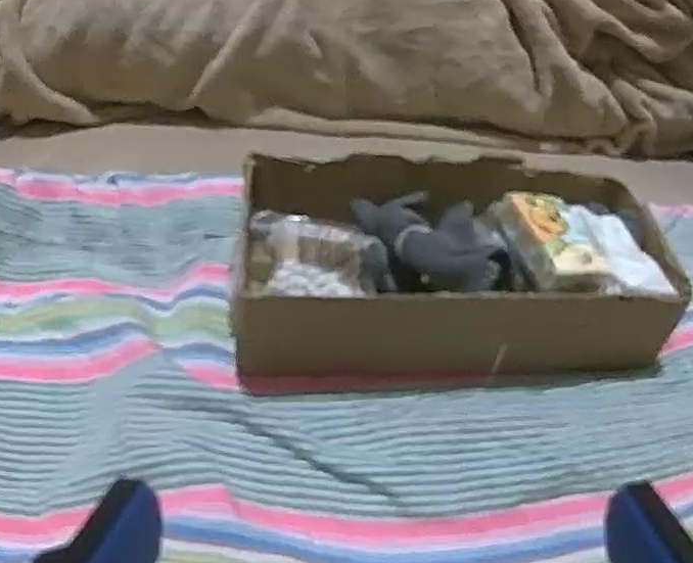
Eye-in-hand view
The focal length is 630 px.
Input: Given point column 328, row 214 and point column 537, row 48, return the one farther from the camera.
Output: As for point column 328, row 214 and point column 537, row 48, the farther away is point column 537, row 48.
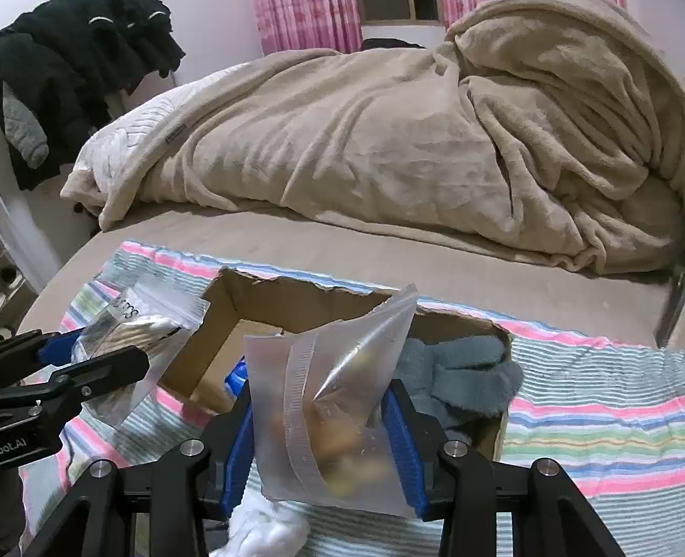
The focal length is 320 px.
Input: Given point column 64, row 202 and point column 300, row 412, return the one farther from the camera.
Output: As for point column 64, row 202 and point column 300, row 412, the farther away is point column 64, row 202.
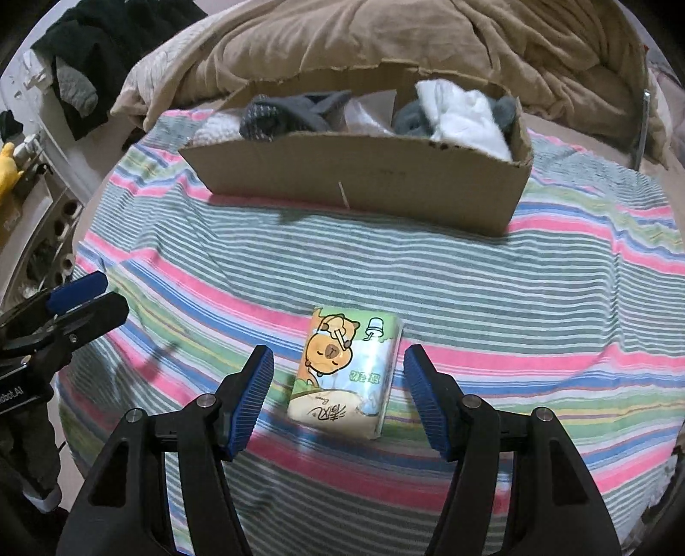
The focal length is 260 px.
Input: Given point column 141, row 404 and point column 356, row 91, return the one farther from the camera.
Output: As for point column 141, row 404 and point column 356, row 91, the farther away is point column 356, row 91.
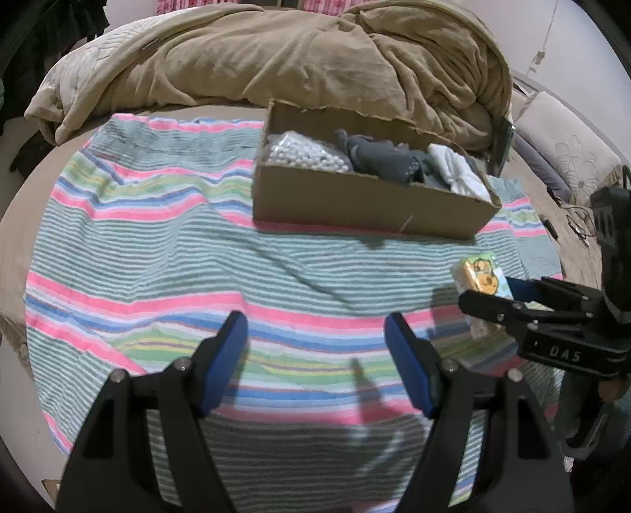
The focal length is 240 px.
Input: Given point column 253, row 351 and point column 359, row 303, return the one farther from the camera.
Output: As for point column 253, row 351 and point column 359, row 303, the farther away is point column 359, row 303.
